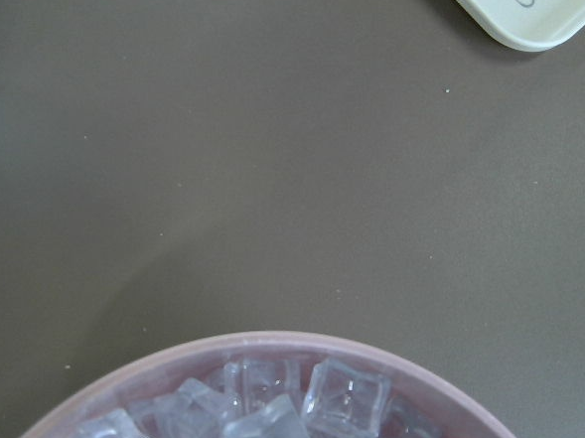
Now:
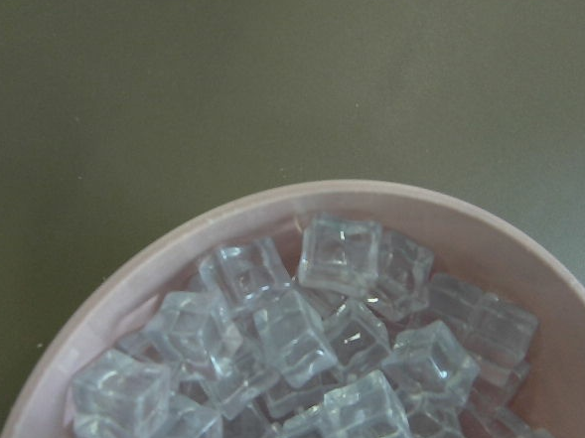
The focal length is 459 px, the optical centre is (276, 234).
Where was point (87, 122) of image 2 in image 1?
[188, 191]
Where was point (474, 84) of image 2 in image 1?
[554, 277]
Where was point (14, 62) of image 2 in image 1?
[151, 122]
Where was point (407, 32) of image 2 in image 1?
[503, 207]
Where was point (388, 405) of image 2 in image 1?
out of view
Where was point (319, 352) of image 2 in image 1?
out of view
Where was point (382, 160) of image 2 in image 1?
[438, 317]
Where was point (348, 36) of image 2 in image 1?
[444, 192]
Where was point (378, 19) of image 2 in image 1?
[479, 186]
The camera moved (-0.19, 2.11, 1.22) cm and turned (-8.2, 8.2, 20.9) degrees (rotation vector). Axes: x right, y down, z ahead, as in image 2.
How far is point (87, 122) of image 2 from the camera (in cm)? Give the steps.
Match in image 1: (188, 191)
Lens distortion: small
Corrected for the turn = (188, 191) rotated by (8.2, -8.2, -20.9) degrees = (94, 171)
Parallax in y = 171 - 122 = 49 px
Pixels from centre = 171 - 234 = -63 px
Depth = (focal length * move down - pixels from centre * move ahead) / parallax = (459 * 2.11 - (-63) * 1.22) / 49 = (968.49 - (-76.86)) / 49 = 1045.35 / 49 = 21.3 cm
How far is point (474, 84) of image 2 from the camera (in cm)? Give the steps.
Match in image 1: (554, 277)
Lens distortion: small
Corrected for the turn = (554, 277) rotated by (8.2, -8.2, -20.9) degrees = (460, 127)
Parallax in y = 127 - 84 = 43 px
Pixels from centre = 127 - 234 = -107 px
Depth = (focal length * move down - pixels from centre * move ahead) / parallax = (459 * 2.11 - (-107) * 1.22) / 43 = (968.49 - (-130.54)) / 43 = 1099.03 / 43 = 25.6 cm
